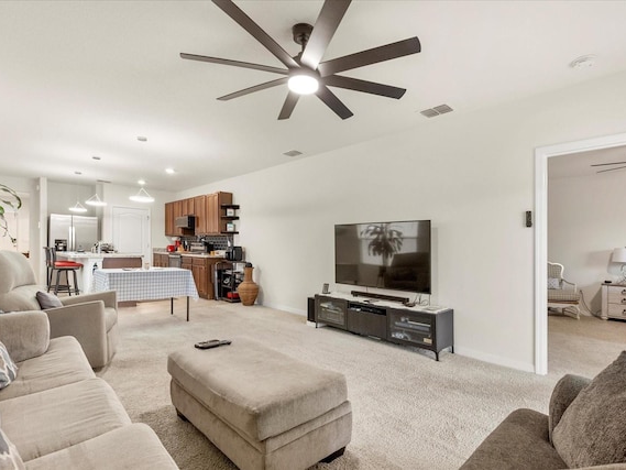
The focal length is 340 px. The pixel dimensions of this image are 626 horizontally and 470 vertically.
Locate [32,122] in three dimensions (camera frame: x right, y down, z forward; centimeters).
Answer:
(-337, -135, 421)

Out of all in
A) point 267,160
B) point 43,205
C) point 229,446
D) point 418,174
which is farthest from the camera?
point 43,205

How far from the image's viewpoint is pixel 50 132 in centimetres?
461

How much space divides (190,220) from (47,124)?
4.31 m

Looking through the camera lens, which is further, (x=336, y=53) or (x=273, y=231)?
(x=273, y=231)

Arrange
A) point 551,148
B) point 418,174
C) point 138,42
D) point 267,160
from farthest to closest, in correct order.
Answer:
point 267,160
point 418,174
point 551,148
point 138,42

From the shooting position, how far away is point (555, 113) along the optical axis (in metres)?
3.07

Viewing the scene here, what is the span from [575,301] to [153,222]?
9.66m

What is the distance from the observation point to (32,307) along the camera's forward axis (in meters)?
2.97

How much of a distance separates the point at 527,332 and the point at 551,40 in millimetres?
2513

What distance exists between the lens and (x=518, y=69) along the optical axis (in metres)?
2.73

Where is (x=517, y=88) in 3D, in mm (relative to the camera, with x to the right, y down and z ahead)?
(1875, -1338, 3039)

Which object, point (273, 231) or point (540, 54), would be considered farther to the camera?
point (273, 231)

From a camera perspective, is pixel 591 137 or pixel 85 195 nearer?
pixel 591 137

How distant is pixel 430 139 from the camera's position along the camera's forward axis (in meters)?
4.00

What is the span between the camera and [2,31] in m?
2.40

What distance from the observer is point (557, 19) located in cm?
212

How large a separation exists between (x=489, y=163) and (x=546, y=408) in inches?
90.7

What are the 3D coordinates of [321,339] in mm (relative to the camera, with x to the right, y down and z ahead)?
(116, 1309, 4244)

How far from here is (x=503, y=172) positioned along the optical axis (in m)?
3.41

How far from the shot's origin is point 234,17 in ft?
5.62

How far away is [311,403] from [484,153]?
3.12 meters

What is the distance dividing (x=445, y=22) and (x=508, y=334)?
287 centimetres
